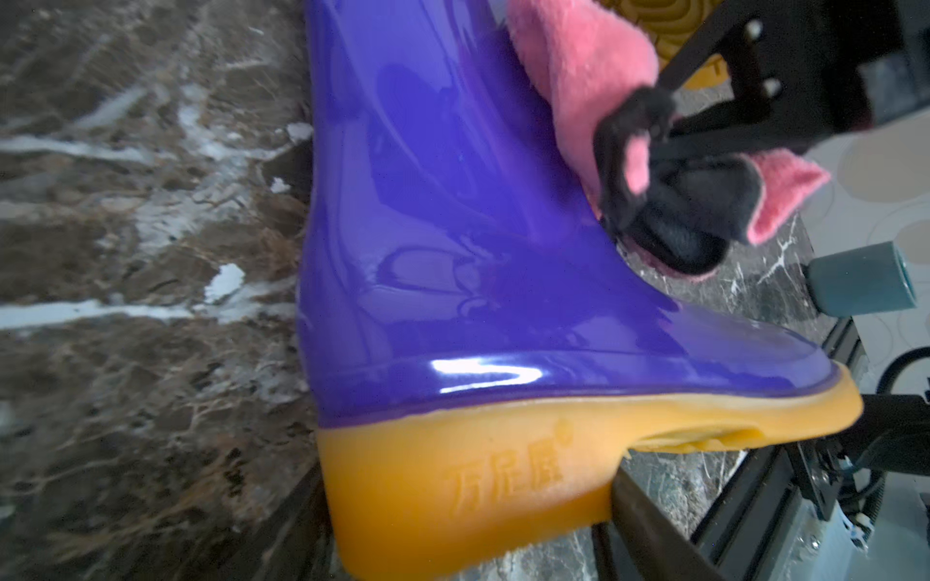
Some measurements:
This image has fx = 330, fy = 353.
Operator: Suppose you stand behind the camera facing the same way. Which shoulder, right or left, is the cloth @ (676,208) farther from?
Robot: Left
Operator: Does the cloth @ (676,208) fall inside the left half of the frame?
Robot: No
